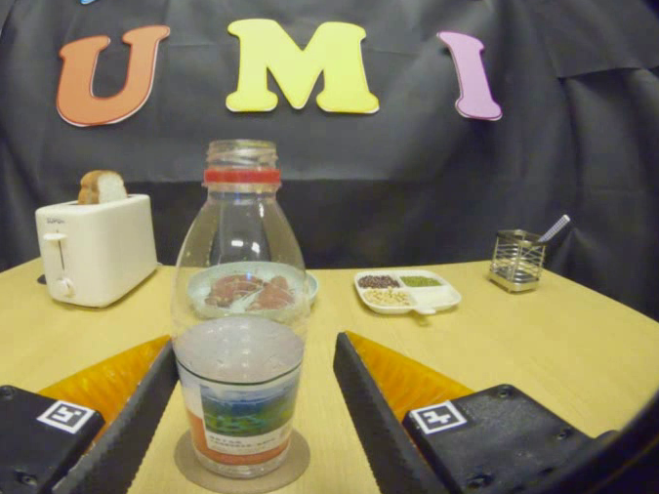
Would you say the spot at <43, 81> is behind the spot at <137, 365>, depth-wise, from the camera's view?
Yes.
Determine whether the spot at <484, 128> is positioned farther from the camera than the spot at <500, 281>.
Yes.
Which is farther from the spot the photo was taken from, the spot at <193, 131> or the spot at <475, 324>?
The spot at <193, 131>.
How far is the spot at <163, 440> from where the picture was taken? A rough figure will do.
~164 mm.
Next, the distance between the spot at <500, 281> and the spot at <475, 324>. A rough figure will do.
~174 mm.
